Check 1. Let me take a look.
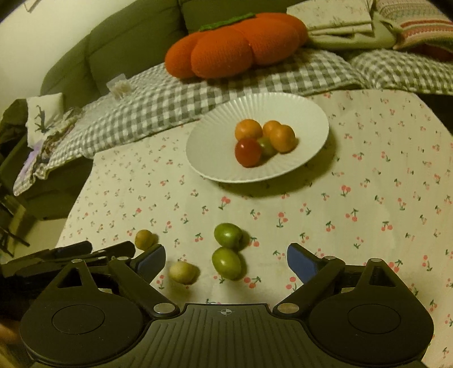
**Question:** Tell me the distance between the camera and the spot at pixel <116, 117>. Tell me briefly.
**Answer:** Estimated at 0.477 meters.

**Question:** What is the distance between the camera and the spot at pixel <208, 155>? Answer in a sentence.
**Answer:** It's about 0.304 meters away.

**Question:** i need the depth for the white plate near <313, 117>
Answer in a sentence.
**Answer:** The camera is 0.277 meters from the white plate near <313, 117>.

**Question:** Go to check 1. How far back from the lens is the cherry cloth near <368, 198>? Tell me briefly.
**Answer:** Depth: 0.208 meters.

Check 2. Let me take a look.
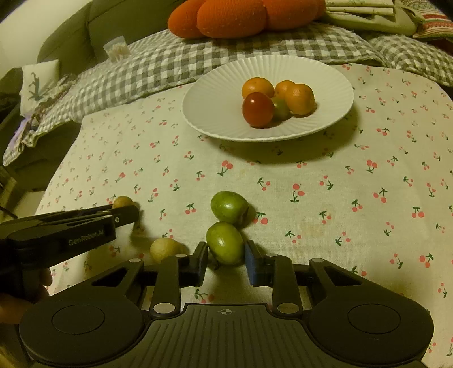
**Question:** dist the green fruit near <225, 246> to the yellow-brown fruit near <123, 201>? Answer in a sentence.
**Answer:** They're about 0.136 meters apart.

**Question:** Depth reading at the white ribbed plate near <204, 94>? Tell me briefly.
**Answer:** Close to 0.266 meters.

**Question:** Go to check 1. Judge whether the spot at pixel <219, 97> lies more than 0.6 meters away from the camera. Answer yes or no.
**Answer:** No

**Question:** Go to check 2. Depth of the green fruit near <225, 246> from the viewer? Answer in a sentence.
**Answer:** It's roughly 0.134 meters from the lens.

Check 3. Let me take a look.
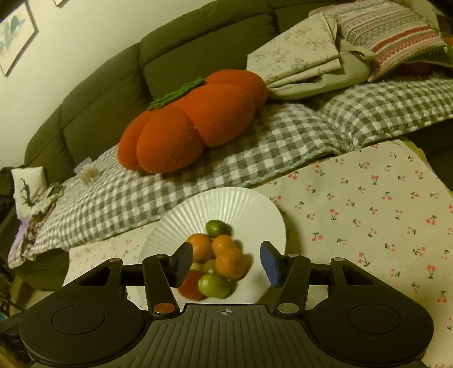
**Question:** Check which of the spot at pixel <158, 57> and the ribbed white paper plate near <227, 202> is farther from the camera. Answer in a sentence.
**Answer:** I'd go with the spot at pixel <158, 57>.

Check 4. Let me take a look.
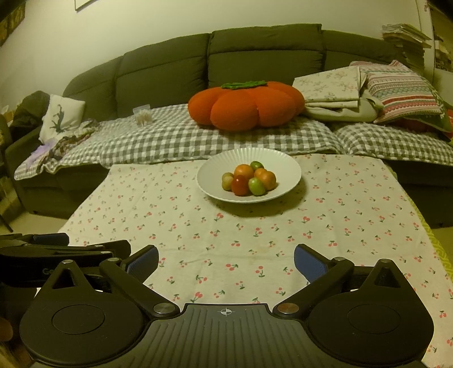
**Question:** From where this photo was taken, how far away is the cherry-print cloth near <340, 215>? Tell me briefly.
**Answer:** Close to 0.340 meters.

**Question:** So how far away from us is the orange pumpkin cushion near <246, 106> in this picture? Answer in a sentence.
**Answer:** I'd estimate 0.511 meters.

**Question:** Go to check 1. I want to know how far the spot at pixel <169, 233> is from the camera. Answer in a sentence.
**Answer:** It's roughly 0.274 meters from the lens.

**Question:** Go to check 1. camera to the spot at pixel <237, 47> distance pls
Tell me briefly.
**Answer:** About 0.332 meters.

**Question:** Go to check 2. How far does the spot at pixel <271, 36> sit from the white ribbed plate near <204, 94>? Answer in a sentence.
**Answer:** My estimate is 0.211 meters.

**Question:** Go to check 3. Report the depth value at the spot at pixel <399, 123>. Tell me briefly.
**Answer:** About 0.281 meters from the camera.

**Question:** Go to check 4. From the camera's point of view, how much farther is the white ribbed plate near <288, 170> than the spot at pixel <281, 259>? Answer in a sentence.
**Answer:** My estimate is 0.140 meters.

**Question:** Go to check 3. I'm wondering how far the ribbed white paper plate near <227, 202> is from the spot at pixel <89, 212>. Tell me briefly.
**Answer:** Estimated: 0.370 meters.

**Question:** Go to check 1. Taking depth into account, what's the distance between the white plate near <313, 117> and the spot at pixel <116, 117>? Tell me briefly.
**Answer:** Looks like 0.475 meters.

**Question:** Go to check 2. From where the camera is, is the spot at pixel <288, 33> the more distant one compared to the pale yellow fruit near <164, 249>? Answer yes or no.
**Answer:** Yes

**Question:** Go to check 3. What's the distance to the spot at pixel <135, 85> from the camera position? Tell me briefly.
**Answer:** Roughly 0.765 meters from the viewpoint.

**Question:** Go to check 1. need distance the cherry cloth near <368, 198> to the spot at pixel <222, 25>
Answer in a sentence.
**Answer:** I get 0.462 meters.

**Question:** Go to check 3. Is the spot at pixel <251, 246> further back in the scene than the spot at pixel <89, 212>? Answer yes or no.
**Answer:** No

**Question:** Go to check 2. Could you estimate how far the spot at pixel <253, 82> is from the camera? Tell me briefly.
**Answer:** Close to 0.241 meters.

